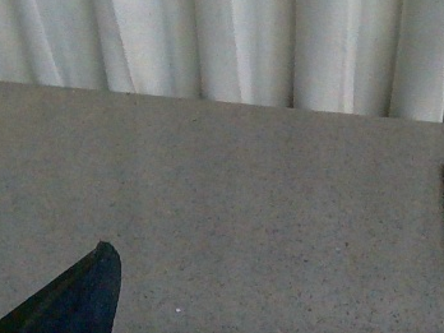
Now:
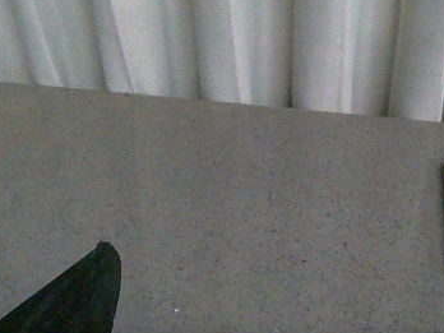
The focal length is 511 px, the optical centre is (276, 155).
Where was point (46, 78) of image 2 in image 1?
[47, 77]
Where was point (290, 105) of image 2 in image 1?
[291, 105]
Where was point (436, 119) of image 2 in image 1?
[438, 119]
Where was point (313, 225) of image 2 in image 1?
[314, 225]
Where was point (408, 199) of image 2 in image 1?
[410, 199]
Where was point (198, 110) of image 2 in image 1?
[199, 110]
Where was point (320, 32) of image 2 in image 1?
[322, 32]
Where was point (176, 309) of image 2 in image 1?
[178, 308]
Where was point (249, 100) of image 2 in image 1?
[250, 100]
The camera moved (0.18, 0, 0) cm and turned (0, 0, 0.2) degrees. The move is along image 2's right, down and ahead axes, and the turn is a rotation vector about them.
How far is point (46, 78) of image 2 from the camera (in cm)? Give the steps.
Match in image 1: (47, 77)
Lens distortion: small
Without the rotation = (47, 77) rotated by (0, 0, -0.2) degrees = (47, 78)
Shift in x = 47 - 46 = 1 px, too small to triangulate
Depth: about 76.8 cm
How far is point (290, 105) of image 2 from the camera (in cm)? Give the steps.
Match in image 1: (291, 105)
Lens distortion: small
Without the rotation = (291, 105) rotated by (0, 0, -0.2) degrees = (291, 105)
Shift in x = 291 - 290 = 1 px, too small to triangulate
Depth: about 75.0 cm
